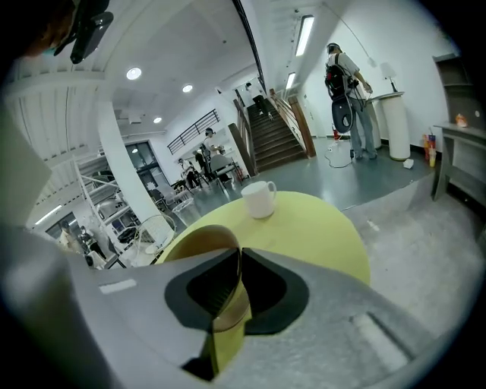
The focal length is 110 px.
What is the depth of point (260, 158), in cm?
284.5
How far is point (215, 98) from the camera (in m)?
2.33
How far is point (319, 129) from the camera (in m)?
3.53
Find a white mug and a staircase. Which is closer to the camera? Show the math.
White mug: pixel (260, 199), depth ≈ 31.6 cm
Staircase: pixel (278, 140), depth ≈ 287.4 cm
Compare the depths: 31.6 < 287.4
Answer: white mug
